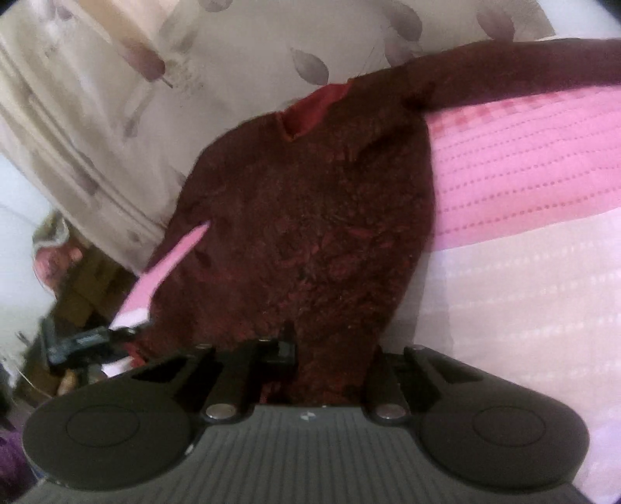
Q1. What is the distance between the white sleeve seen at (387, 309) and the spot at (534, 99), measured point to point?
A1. Not in view

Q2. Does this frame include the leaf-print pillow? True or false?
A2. True

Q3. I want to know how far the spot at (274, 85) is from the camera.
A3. 45 centimeters

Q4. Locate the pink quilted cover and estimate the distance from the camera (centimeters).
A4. (524, 163), 15 centimeters

